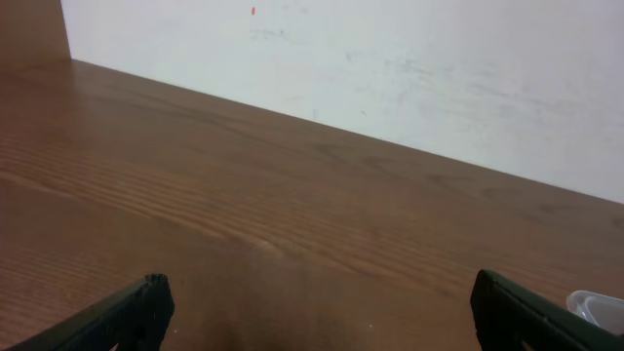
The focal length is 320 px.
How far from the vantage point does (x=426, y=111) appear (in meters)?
0.564

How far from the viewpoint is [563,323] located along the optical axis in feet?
0.205

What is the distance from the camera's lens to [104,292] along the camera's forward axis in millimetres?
246

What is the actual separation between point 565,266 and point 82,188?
0.584 m

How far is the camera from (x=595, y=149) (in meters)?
0.554

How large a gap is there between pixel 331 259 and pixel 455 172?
348 millimetres

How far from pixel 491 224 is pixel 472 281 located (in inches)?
5.48

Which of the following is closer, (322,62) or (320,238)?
(320,238)

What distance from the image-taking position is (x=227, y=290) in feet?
0.892

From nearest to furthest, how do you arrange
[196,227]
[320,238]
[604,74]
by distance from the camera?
[196,227], [320,238], [604,74]

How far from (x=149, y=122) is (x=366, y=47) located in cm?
36.4

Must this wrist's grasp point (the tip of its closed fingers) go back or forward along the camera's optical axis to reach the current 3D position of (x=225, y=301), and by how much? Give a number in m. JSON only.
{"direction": "forward", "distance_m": 0.167}

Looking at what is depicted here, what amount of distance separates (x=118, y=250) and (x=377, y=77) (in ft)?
1.494

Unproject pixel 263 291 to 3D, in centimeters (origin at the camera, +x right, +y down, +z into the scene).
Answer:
(-4.4, 10.1, 27.8)

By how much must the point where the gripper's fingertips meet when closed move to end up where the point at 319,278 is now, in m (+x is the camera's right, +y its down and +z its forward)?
(0.006, 0.064, 0.209)

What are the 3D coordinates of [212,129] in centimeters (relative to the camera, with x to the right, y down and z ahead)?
(-16.3, -7.6, 50.5)

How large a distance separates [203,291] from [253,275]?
46mm

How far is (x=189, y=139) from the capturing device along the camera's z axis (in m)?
0.462

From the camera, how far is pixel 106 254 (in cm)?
27.4

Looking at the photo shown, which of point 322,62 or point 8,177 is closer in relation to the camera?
point 8,177

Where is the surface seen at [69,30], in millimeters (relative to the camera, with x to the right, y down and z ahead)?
(-456, -272, 584)

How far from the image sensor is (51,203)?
30.9 centimetres

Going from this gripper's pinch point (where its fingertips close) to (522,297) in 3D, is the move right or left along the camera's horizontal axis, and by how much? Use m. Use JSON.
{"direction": "right", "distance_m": 0.050}

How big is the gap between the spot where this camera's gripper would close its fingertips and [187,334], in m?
0.186

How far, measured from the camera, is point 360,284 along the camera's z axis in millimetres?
308

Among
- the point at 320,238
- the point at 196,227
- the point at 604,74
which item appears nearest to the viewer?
the point at 196,227
